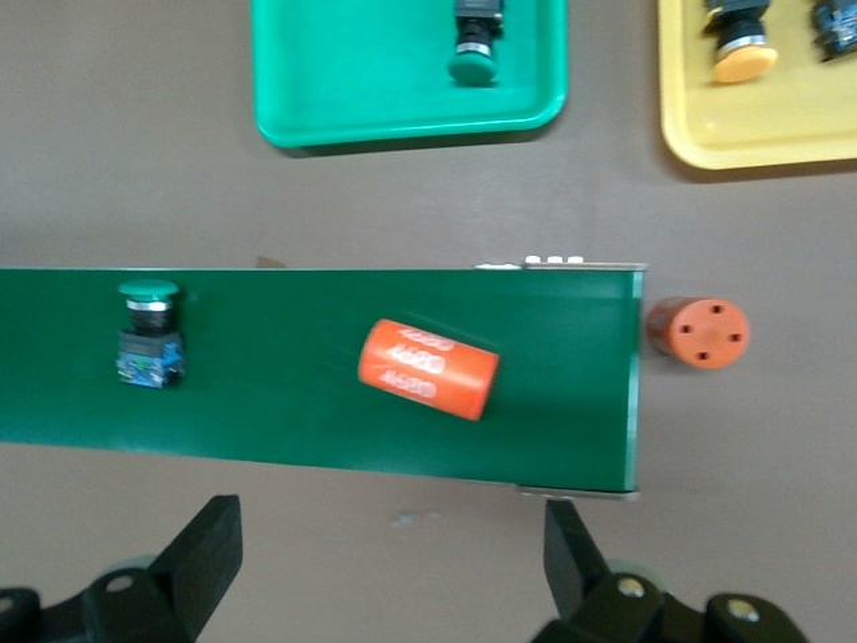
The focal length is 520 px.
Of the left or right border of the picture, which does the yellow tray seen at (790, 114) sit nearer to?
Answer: right
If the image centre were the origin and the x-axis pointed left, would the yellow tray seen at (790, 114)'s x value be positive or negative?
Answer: negative
